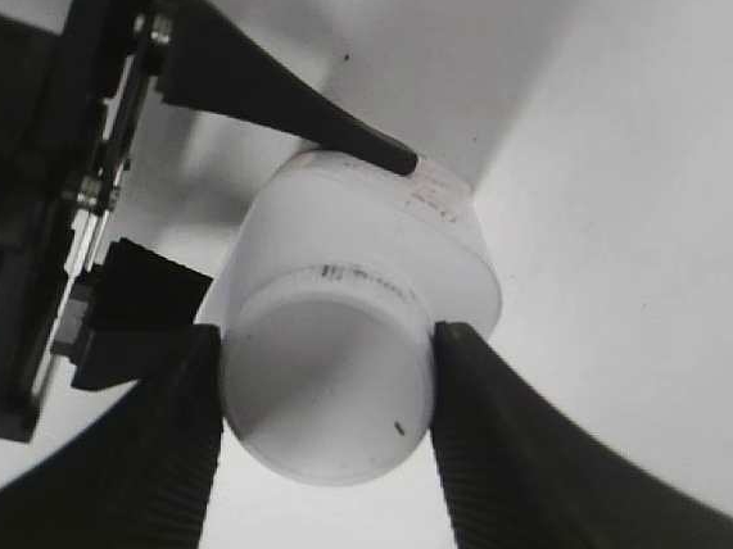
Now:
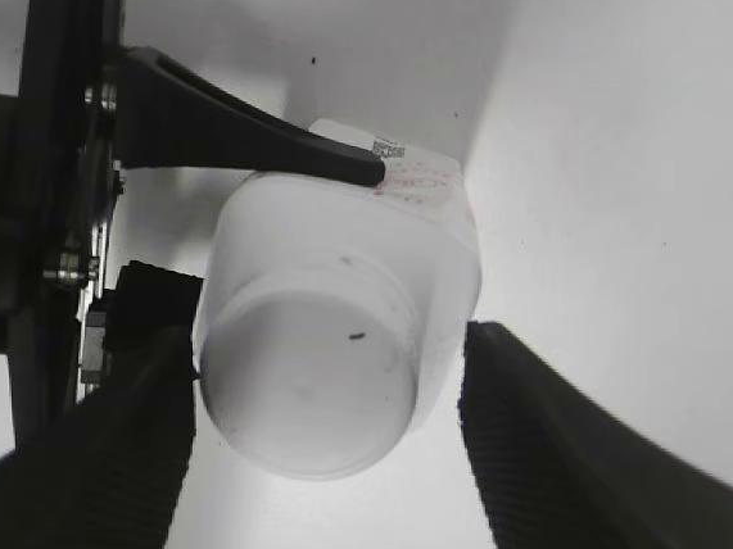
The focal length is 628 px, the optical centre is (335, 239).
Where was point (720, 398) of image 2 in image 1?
[661, 458]
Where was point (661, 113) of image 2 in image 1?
[669, 179]
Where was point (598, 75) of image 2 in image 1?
[620, 130]
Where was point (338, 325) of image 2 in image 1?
[366, 334]
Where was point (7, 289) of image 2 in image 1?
[16, 227]
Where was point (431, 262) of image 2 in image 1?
[456, 285]
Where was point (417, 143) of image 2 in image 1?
[434, 158]
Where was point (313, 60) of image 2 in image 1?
[347, 57]
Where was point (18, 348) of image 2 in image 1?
[6, 288]
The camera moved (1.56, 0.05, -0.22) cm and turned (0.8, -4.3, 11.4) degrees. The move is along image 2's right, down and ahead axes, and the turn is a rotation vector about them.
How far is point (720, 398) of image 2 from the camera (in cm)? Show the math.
Same point in image 1: (661, 458)
Lens distortion: small
With the camera's turn undone = (661, 458) rotated by (-0.8, 4.3, -11.4) degrees = (765, 401)
Parallax in x = 765 - 720 = 45 px
Pixels from centre = 765 - 335 = 430 px
Depth = (focal length * move right - pixels from centre * move ahead) / parallax = (628 * 1.56 - 430 * (-0.22)) / 45 = (979.68 - (-94.6)) / 45 = 1074.28 / 45 = 23.9 cm
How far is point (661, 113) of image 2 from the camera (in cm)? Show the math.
Same point in image 1: (669, 179)
Lens distortion: small
With the camera's turn undone = (669, 179) rotated by (-0.8, 4.3, -11.4) degrees = (712, 113)
Parallax in x = 712 - 661 = 51 px
Pixels from centre = 712 - 335 = 377 px
Depth = (focal length * move right - pixels from centre * move ahead) / parallax = (628 * 1.56 - 377 * (-0.22)) / 51 = (979.68 - (-82.94)) / 51 = 1062.62 / 51 = 20.8 cm
